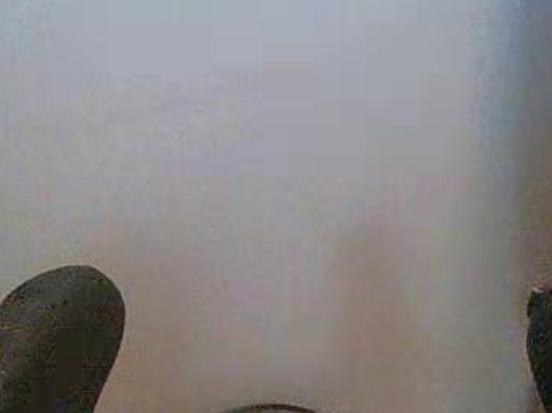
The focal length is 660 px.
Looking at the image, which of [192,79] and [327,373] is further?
[327,373]

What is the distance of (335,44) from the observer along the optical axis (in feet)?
2.085

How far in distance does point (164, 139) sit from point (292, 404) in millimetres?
403

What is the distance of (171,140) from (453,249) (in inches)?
14.52

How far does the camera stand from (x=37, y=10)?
0.557m

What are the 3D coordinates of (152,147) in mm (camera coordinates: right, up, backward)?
(-118, 56, -639)

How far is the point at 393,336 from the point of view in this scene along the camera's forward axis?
2.736 ft

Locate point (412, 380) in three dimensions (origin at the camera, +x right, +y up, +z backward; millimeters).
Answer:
(183, -233, -877)

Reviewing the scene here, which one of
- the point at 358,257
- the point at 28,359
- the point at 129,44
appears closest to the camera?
the point at 28,359

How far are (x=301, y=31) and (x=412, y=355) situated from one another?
453mm

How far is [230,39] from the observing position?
1.997 feet

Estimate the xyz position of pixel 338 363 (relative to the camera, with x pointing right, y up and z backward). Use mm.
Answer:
(80, -201, -832)

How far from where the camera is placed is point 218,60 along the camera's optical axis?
61.5 centimetres

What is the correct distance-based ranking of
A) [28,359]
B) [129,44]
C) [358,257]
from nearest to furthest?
1. [28,359]
2. [129,44]
3. [358,257]

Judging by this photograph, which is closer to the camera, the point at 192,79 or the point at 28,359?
the point at 28,359

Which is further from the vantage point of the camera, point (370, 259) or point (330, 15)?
point (370, 259)

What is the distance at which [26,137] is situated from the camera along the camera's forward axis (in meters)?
0.604

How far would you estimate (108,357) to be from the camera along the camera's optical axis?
9.7cm

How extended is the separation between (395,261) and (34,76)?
0.441 m

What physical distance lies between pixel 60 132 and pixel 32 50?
3.01 inches

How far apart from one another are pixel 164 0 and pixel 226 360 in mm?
420

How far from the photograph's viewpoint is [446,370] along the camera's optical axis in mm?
885

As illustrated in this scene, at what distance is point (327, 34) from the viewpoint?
629 mm
